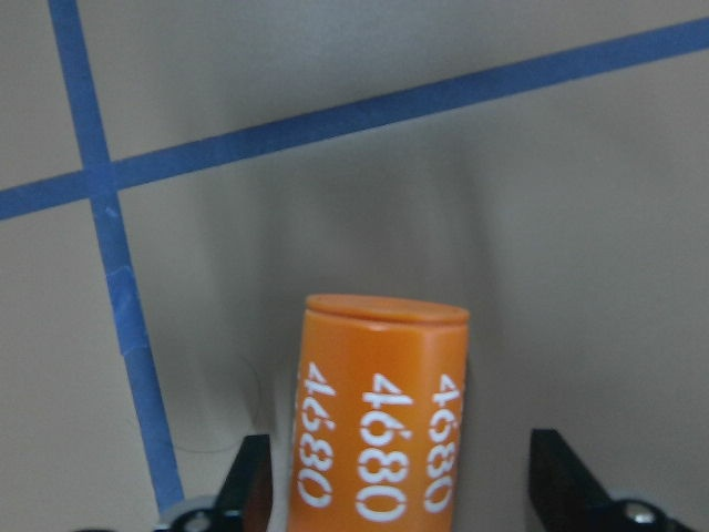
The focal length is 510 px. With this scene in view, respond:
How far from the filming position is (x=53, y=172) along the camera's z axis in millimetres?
176

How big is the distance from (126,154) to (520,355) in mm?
149

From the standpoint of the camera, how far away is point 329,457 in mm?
134

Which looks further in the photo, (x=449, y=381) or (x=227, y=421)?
(x=227, y=421)

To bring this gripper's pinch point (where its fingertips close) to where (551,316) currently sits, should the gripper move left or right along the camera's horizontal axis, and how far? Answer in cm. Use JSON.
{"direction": "right", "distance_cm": 5.2}

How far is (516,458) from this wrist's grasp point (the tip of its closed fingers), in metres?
0.041

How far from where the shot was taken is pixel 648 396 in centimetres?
16.7

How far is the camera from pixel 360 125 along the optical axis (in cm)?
17.1

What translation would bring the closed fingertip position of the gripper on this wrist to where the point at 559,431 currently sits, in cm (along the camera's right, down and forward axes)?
(5.4, -0.4, 0.8)

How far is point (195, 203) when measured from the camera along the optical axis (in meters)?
0.175

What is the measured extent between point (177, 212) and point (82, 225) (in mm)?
33

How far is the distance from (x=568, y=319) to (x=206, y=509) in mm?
123

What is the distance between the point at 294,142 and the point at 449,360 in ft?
0.288

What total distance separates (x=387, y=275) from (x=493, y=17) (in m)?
0.091

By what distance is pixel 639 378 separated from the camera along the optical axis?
0.167 m

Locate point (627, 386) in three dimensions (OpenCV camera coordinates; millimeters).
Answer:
(88, 38, 167)

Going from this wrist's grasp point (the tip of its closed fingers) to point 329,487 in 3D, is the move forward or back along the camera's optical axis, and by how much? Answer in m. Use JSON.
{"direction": "back", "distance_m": 0.026}

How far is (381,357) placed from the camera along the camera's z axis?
0.131 m

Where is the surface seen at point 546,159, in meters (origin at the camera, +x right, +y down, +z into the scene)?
(0.062, -0.036, 0.169)

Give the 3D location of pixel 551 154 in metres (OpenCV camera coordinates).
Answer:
(0.064, -0.037, 0.169)

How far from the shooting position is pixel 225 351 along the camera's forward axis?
0.173 meters

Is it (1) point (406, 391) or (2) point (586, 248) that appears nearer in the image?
(1) point (406, 391)

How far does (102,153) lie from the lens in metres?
0.175

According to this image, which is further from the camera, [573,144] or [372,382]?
[573,144]

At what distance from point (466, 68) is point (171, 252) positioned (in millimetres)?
117
